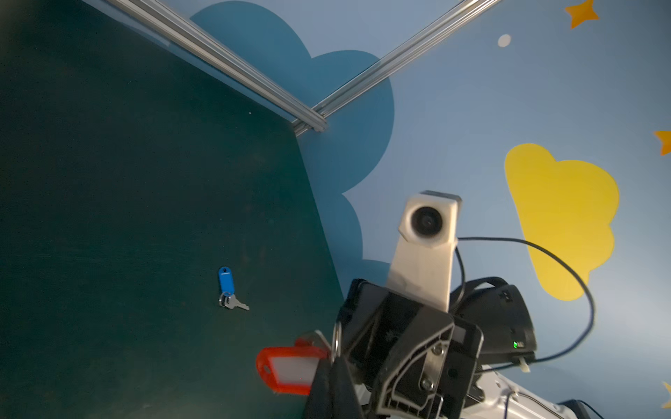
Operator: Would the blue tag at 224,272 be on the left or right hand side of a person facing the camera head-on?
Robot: right
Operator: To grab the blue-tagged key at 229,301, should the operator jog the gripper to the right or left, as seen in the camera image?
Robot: left
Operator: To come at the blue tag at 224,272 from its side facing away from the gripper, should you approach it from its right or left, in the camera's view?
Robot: left
